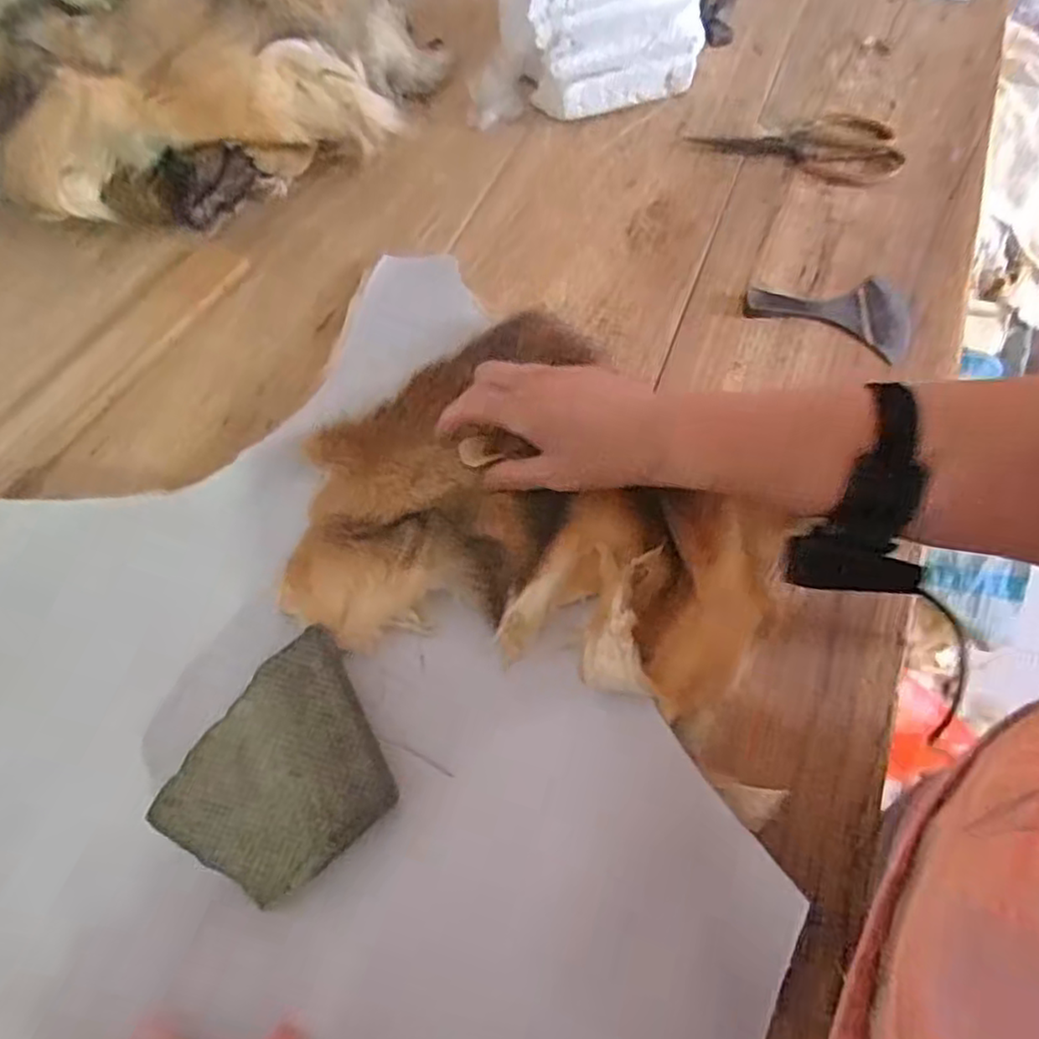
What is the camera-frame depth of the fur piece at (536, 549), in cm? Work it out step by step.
Edges: (307, 446), (781, 552)
Physical size across the line of sight ≈ 32.3 cm
Size in the image = √((781 − 307)² + (552 − 446)²) = 486 px
Focal length ≈ 670 px
Distance = focal length × physical size ÷ size in the image = 670 × 32.3 ÷ 486 = 44.5 cm
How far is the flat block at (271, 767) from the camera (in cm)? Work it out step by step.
Edges: (342, 650), (179, 847)
Physical size across the line of sight ≈ 14.5 cm
Size in the image = √((342 − 179)² + (847 − 650)²) = 256 px
Distance = focal length × physical size ÷ size in the image = 670 × 14.5 ÷ 256 = 37.9 cm
